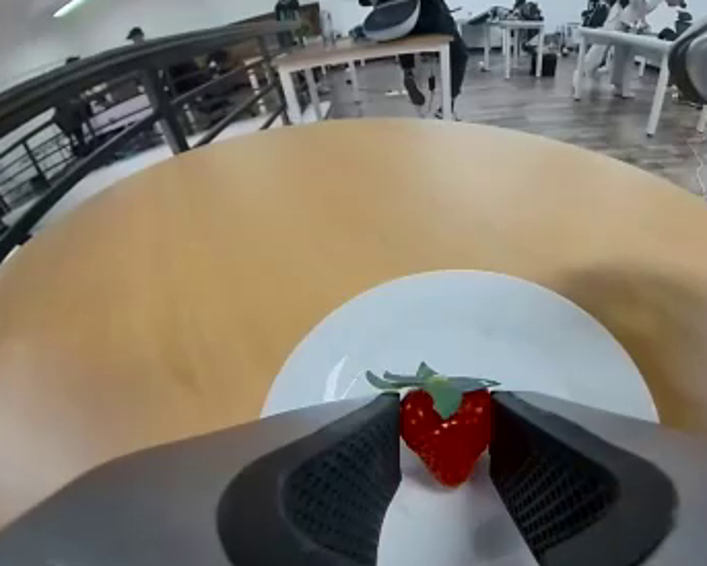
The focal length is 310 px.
Q: Hey, which is nearer the camera, the small red strawberry located at x=446, y=431 or the white plate located at x=493, y=332?
A: small red strawberry
Q: Depth of the point at x=602, y=118 from the viewer? In centimetres, please.
A: 194.3
Q: which one is more distant the point at x=588, y=52 or the point at x=264, y=204
A: point at x=588, y=52
Q: For the point at x=174, y=344 and the point at x=409, y=429, which is farther from the camera?
A: point at x=174, y=344
Q: how far is the small red strawberry located at x=446, y=431 from the white plate located at x=493, y=332 in real life
In centimetres, please.
A: 5.7
Q: Which is the far one, the point at x=679, y=173 or the point at x=600, y=145?
A: point at x=600, y=145
